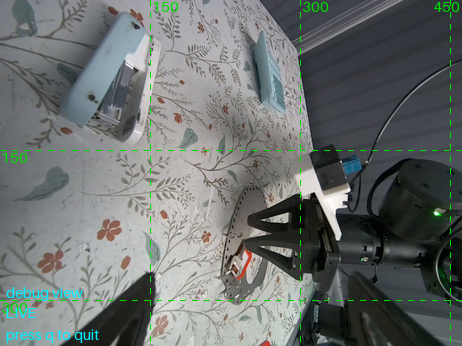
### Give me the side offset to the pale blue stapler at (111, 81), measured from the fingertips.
10.4cm to the left

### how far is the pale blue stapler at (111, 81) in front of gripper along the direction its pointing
~10.2cm

